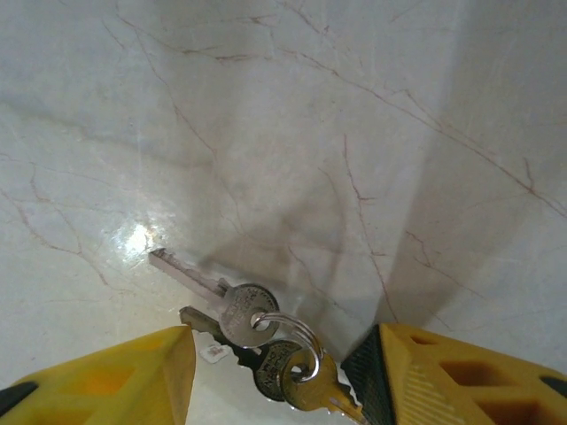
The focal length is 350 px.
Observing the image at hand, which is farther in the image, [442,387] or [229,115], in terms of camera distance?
[229,115]

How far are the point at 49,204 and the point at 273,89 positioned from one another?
7.1 cm

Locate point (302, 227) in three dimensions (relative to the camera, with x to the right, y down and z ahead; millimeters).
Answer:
(6, 3, 90)

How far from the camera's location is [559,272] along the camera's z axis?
0.084 m

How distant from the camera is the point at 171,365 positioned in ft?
0.249

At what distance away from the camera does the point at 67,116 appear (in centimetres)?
9.2

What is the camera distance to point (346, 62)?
81 mm

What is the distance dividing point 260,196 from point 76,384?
0.183 ft

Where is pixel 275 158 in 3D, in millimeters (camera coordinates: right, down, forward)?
(-1, -14, 88)

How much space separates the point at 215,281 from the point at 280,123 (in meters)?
0.046

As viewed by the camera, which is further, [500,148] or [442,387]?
[500,148]

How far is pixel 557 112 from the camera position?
7.8cm

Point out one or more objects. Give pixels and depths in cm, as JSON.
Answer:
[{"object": "desk", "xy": [292, 124], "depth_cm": 8.5}, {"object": "key", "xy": [233, 305], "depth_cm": 9.0}]

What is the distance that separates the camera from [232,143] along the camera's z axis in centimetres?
8.8

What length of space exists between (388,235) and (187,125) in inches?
2.29

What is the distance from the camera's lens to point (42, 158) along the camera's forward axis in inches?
3.76

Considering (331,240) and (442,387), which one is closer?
(442,387)

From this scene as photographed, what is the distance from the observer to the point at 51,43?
0.292ft
